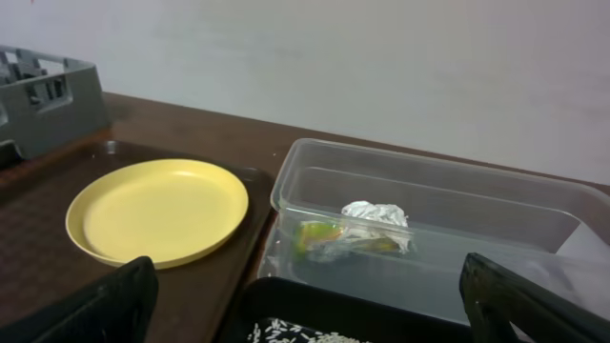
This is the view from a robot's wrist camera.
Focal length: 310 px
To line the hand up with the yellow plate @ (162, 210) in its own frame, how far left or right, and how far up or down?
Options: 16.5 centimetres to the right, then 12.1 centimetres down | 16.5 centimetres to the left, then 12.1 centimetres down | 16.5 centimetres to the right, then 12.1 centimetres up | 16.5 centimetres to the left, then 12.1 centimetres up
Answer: 16.5 centimetres to the left, then 12.1 centimetres down
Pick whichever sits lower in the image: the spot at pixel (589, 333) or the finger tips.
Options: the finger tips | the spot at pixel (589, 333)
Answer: the spot at pixel (589, 333)
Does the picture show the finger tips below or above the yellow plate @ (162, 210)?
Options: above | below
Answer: below
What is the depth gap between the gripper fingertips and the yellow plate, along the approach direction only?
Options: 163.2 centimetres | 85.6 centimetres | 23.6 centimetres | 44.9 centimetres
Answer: 23.6 centimetres
